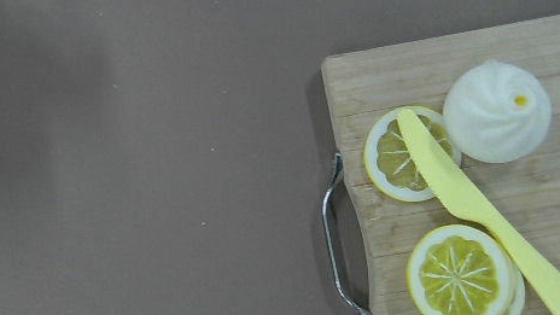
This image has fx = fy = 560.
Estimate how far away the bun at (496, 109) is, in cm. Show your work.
Physical size ≈ 5.8 cm
Endpoints: (475, 66), (520, 157)
Size in pixels = √((520 − 475)² + (157 − 66)²) = 102 px
Depth = focal length × physical size ÷ size in pixels = 560 × 5.8 ÷ 102 = 31.8 cm
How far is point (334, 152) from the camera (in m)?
0.364
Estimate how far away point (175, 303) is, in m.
0.355
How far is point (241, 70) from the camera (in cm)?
37.5
